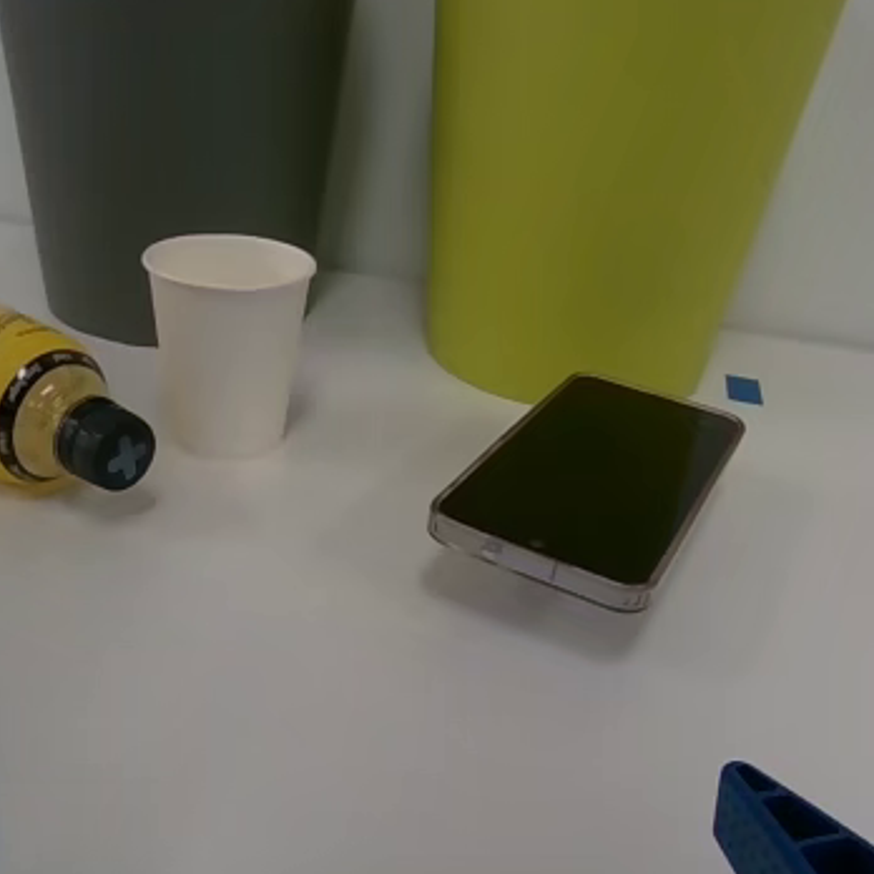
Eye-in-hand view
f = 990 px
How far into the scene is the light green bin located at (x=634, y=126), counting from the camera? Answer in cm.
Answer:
I'd estimate 42.8 cm.
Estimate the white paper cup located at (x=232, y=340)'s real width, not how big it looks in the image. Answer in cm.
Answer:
Looks like 6.0 cm.
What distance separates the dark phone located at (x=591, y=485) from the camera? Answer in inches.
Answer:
Around 14.2 in.
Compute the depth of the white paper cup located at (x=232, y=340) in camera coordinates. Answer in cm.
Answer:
The white paper cup located at (x=232, y=340) sits about 39.9 cm away.
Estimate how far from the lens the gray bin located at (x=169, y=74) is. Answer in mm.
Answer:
Roughly 458 mm.
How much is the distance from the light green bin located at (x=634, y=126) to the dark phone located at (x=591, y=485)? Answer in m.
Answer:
My estimate is 0.176 m.
